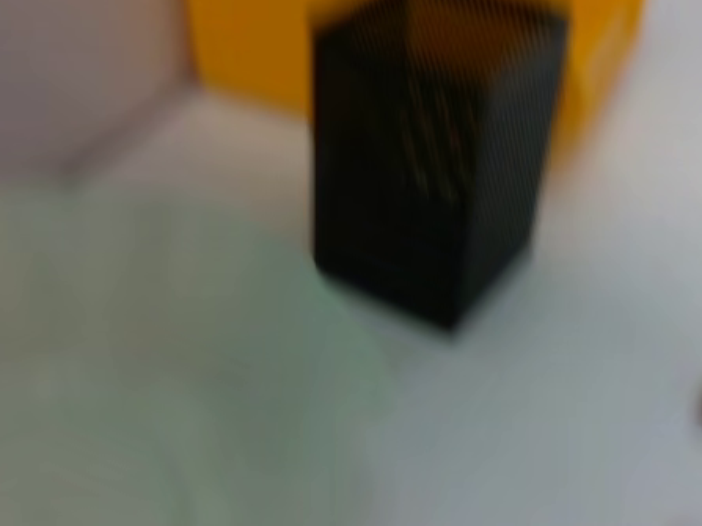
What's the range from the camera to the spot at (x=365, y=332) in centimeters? ~37.7 centimeters
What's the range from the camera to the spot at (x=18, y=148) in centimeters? ~42.7 centimeters
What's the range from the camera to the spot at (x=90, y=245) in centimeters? ~35.6 centimeters
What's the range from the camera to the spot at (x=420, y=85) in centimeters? ~32.7 centimeters
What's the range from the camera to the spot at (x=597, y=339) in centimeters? ~37.8 centimeters
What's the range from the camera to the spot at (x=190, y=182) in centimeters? ~45.4 centimeters
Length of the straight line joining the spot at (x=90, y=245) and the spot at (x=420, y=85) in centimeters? ~13.5 centimeters
